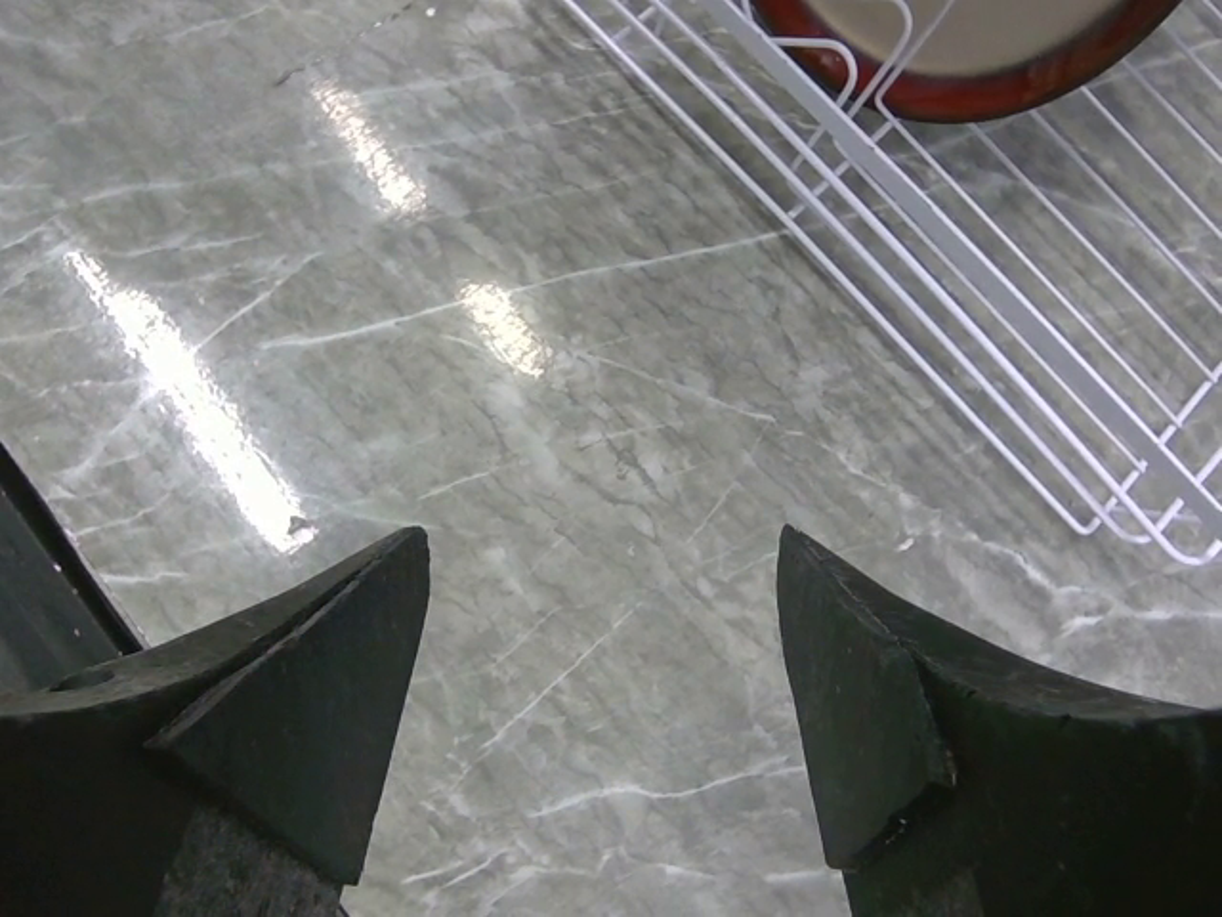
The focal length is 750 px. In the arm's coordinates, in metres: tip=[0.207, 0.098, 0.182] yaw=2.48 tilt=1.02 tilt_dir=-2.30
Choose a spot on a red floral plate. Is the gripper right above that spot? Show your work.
Red floral plate: pixel (995, 58)
Going straight down, the gripper lands at: (571, 556)
Error right in the image ≈ 0.163 m
Error up in the image ≈ 0.197 m
Image right, in the arm's axes = (cos(yaw), sin(yaw)) = (cos(2.48), sin(2.48)) = (-0.789, 0.614)
Image up, in the arm's axes = (-sin(yaw), cos(yaw)) = (-0.614, -0.789)
Move = error right × image right + error up × image up = 0.163 × (-0.789, 0.614) + 0.197 × (-0.614, -0.789) = (-0.250, -0.055) m
New position = tip + move = (0.207, 0.098) + (-0.250, -0.055) = (-0.043, 0.043) m
Distance to move = √((-0.250)² + (-0.055)²) = 0.256 m
Lined up (within 0.02 m)? 0.256 ≥ 0.02, so no
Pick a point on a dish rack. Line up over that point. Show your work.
Dish rack: pixel (1033, 253)
Going straight down, the gripper lands at: (571, 556)
Error right in the image ≈ 0.225 m
Error up in the image ≈ 0.149 m
Image right, in the arm's axes = (cos(yaw), sin(yaw)) = (cos(2.48), sin(2.48)) = (-0.789, 0.614)
Image up, in the arm's axes = (-sin(yaw), cos(yaw)) = (-0.614, -0.789)
Move = error right × image right + error up × image up = 0.225 × (-0.789, 0.614) + 0.149 × (-0.614, -0.789) = (-0.269, 0.021) m
New position = tip + move = (0.207, 0.098) + (-0.269, 0.021) = (-0.062, 0.119) m
Distance to move = √((-0.269)² + 0.021²) = 0.270 m
Lined up already (within 0.02 m)? 0.270 ≥ 0.02, so no
